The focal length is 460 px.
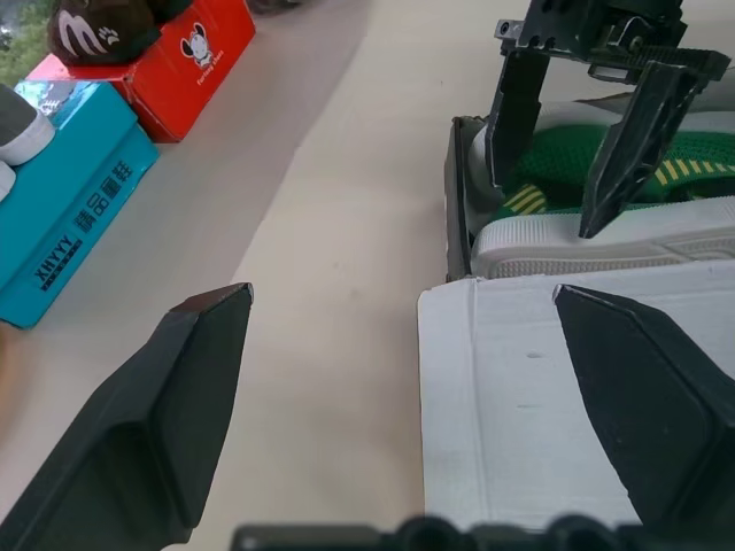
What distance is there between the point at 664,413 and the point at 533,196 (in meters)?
0.18

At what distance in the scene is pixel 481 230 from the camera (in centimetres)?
23.6

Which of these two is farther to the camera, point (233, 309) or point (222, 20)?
point (222, 20)

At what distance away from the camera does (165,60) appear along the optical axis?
40.1cm

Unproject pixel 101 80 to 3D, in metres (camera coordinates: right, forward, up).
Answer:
(-0.225, 0.380, 0.166)

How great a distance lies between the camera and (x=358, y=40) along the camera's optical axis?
0.42 metres

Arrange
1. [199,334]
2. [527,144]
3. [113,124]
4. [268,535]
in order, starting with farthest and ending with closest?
[113,124] → [527,144] → [199,334] → [268,535]

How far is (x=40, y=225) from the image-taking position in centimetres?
34.1

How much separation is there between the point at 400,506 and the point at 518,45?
21.7 centimetres

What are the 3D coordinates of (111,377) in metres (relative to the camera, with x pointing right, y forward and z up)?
(-0.038, 0.066, -0.015)

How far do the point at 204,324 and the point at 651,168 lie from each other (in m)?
0.18

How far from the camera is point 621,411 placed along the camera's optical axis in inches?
3.10

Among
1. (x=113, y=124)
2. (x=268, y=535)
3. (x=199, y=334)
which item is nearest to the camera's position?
(x=268, y=535)

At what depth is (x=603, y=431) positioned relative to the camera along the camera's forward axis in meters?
0.08

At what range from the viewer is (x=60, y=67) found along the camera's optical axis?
0.41 m

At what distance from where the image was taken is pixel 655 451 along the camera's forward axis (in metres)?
0.07

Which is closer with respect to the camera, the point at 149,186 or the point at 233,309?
the point at 233,309

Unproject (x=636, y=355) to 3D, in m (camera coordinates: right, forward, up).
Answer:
(0.045, 0.074, -0.013)

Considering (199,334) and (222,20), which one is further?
(222,20)

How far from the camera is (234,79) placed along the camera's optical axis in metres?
0.45

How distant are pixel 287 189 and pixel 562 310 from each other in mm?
271

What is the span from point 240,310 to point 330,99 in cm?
33.1

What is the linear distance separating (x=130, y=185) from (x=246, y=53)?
18.9cm
